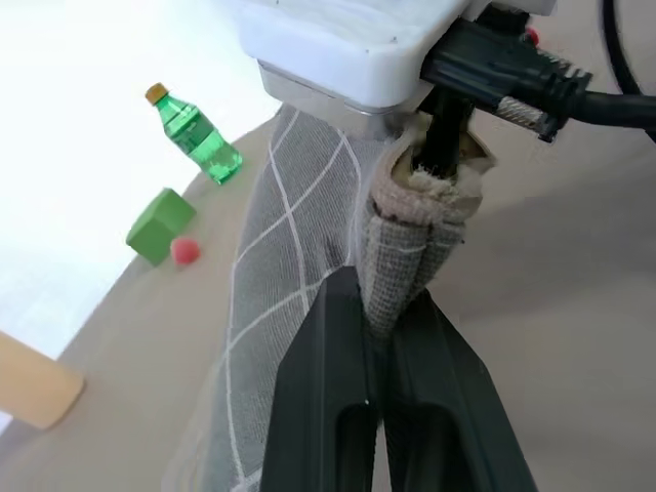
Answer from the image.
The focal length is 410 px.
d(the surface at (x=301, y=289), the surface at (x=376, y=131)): 5.2 centimeters
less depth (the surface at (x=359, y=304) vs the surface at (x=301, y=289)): the surface at (x=359, y=304)
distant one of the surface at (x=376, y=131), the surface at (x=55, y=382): the surface at (x=55, y=382)
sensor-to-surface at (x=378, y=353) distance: 6.8 centimeters
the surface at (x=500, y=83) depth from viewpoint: 7.9 centimeters
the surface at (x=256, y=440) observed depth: 9.8 centimeters
